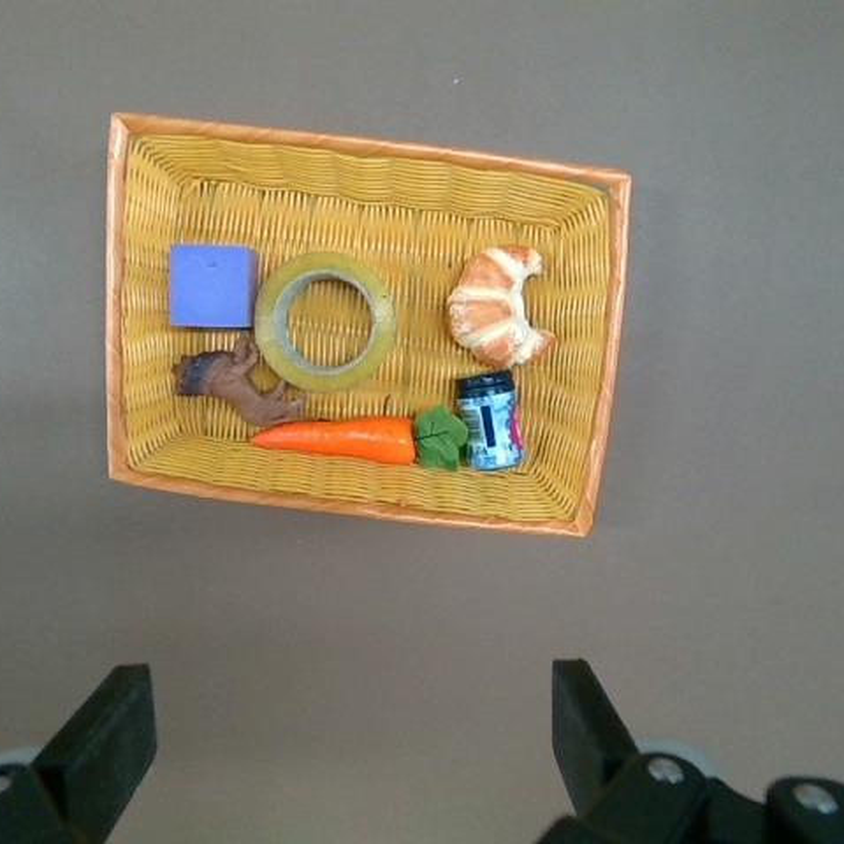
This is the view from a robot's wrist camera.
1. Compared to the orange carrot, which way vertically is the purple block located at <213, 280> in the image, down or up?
up
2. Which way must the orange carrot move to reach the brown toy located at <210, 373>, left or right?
left
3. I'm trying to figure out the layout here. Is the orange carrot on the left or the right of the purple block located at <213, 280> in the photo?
right
